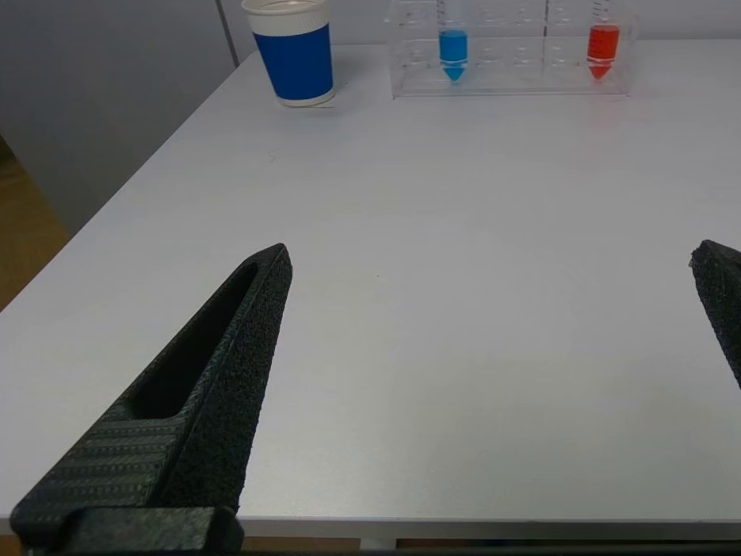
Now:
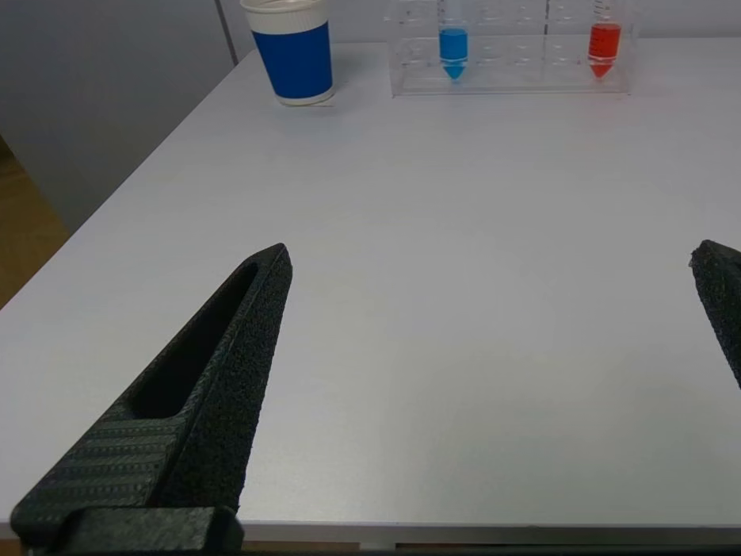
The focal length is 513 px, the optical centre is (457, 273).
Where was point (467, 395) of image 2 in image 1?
[467, 393]
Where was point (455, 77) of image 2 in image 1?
[455, 78]
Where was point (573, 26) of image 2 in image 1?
[572, 28]
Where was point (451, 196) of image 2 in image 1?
[451, 196]
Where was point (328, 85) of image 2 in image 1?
[329, 86]
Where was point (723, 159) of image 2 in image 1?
[722, 159]
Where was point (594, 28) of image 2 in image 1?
[593, 29]
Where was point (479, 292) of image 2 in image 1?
[478, 291]
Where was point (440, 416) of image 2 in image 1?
[440, 413]
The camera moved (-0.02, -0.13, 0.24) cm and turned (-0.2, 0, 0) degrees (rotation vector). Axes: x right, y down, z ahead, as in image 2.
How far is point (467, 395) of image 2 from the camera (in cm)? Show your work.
Match in image 1: (467, 393)
Lens distortion: small
Without the rotation = (467, 393) rotated by (0.2, 0, 0) degrees = (467, 391)
Shift in y = 391 − 395 = -4 px, too small to triangulate
Depth by eye ≈ 24.7 cm
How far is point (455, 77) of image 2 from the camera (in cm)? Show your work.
Match in image 1: (455, 78)
Lens distortion: small
Without the rotation = (455, 78) rotated by (0.2, 0, 0) degrees = (455, 76)
Shift in y = 76 − 77 = -1 px, too small to triangulate
Depth by eye ≈ 51.6 cm
